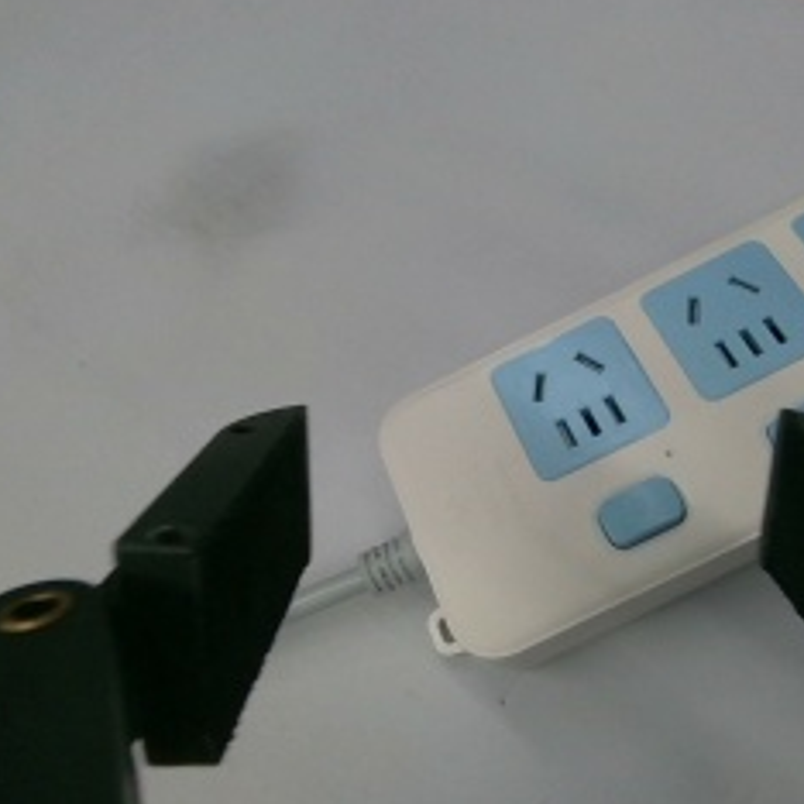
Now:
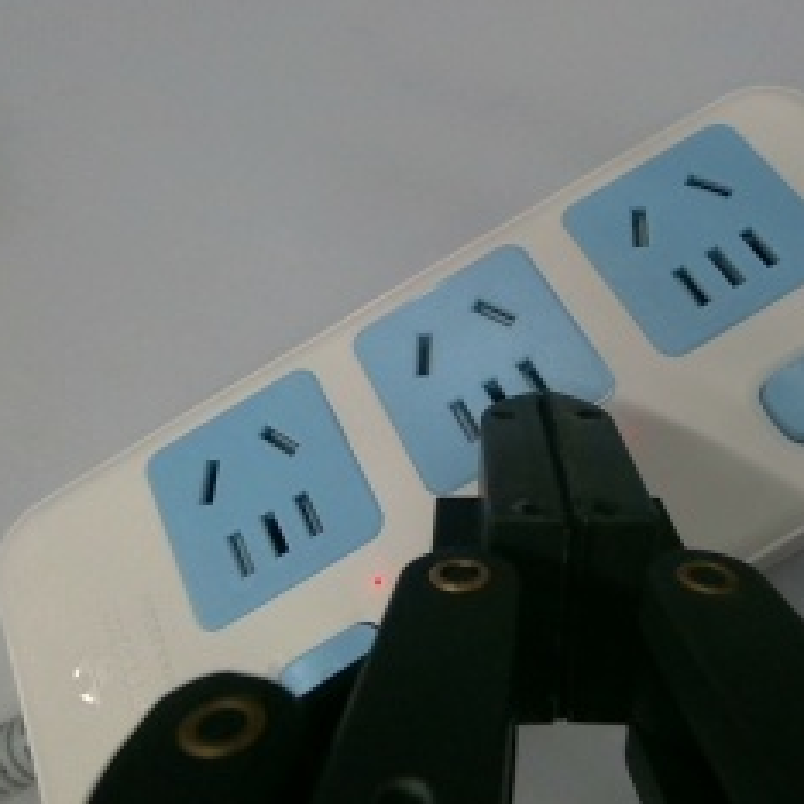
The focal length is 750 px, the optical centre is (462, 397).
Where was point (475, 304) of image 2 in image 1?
[730, 279]
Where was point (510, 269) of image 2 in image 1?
[754, 257]
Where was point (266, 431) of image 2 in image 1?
[578, 356]
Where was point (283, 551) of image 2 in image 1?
[597, 432]
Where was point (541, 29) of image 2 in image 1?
[746, 88]
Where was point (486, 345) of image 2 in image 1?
[739, 306]
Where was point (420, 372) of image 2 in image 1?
[692, 322]
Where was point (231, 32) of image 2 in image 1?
[492, 78]
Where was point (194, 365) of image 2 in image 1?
[478, 322]
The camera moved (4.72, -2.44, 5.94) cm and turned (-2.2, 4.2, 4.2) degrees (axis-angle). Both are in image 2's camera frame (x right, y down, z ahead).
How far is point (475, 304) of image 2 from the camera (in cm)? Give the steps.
Match in image 1: (730, 279)
Lens distortion: small
With the camera's turn undone = (730, 279) rotated by (2.2, -4.2, -4.2) degrees = (661, 235)
Shift in x = 661 − 475 = 186 px
Pixels from centre = 661 − 462 = 199 px
Depth = (focal length × move right − pixels from centre × move ahead) ÷ shift = (750 × 4.72 − 199 × 5.94) ÷ 186 = (3540 − 1182.06) ÷ 186 = 2357.94 ÷ 186 = 12.7 cm
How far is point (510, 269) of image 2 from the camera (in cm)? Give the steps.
Match in image 1: (754, 257)
Lens distortion: small
With the camera's turn undone = (754, 257) rotated by (2.2, -4.2, -4.2) degrees = (683, 212)
Shift in x = 683 − 510 = 173 px
Pixels from centre = 683 − 462 = 221 px
Depth = (focal length × move right − pixels from centre × move ahead) ÷ shift = (750 × 4.72 − 221 × 5.94) ÷ 173 = (3540 − 1312.74) ÷ 173 = 2227.26 ÷ 173 = 12.9 cm
